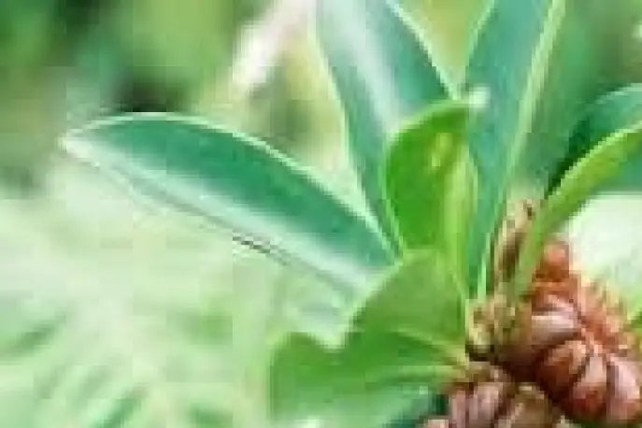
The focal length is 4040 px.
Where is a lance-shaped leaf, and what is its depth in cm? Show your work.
Location: (238, 192)
Endpoints: (76, 131), (384, 265)
Size in the image = sqrt((384 - 76)^2 + (265 - 131)^2) = 336 px
Physical size: about 4.6 cm
Distance = focal length * physical size / size in the image = 4040 * 4.6 / 336 = 55.3 cm
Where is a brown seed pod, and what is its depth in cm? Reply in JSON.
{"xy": [568, 341], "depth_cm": 54.3}
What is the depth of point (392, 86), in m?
0.568
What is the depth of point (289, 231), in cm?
55.6
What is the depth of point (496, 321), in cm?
55.3
